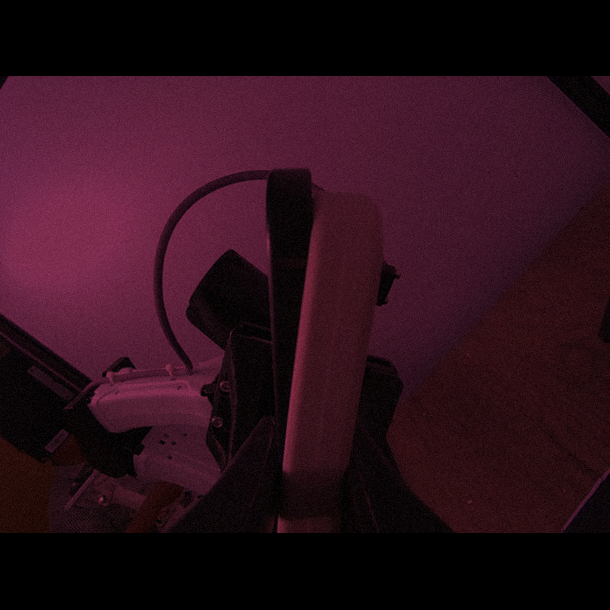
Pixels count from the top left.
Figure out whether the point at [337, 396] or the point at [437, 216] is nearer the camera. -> point at [337, 396]
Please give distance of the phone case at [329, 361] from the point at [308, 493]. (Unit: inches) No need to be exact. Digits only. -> 1
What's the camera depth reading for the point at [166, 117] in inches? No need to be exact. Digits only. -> 26
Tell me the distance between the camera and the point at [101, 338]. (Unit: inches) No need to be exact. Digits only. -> 30
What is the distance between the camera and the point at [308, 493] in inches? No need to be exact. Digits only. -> 3
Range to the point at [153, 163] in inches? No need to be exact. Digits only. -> 27
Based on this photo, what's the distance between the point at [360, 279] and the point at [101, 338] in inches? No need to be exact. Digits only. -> 32
